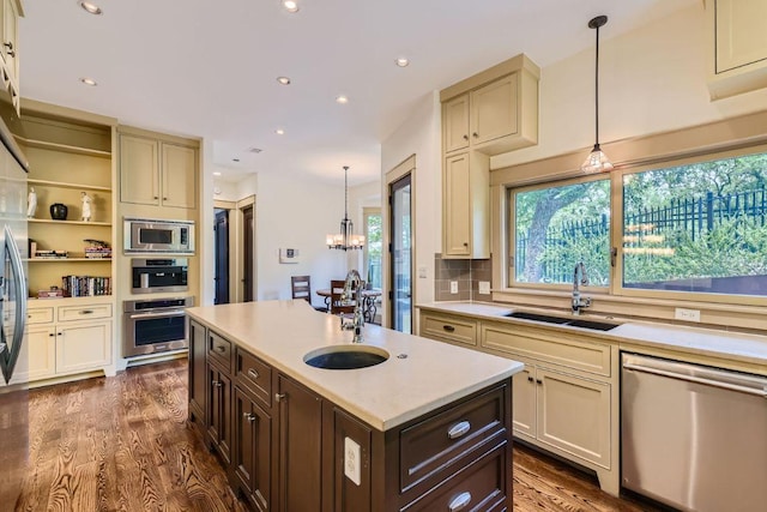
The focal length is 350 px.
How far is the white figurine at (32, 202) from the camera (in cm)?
359.4
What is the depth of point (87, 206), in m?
3.92
